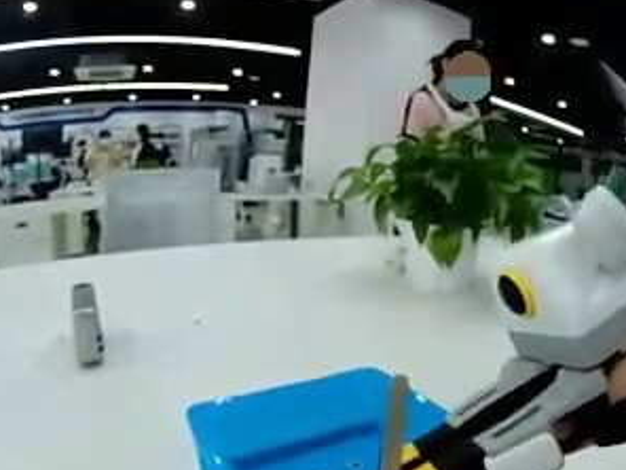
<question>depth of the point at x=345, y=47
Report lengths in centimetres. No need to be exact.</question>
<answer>Approx. 334 cm.</answer>
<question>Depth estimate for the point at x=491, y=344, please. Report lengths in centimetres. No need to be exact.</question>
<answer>Approx. 56 cm.</answer>
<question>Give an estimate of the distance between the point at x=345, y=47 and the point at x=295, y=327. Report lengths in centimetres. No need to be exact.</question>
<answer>Approx. 319 cm.</answer>
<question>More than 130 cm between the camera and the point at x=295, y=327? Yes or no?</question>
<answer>No.</answer>
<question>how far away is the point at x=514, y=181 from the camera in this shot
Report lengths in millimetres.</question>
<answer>Approx. 717 mm.</answer>
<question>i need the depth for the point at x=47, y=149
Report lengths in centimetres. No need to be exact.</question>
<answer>Approx. 458 cm.</answer>
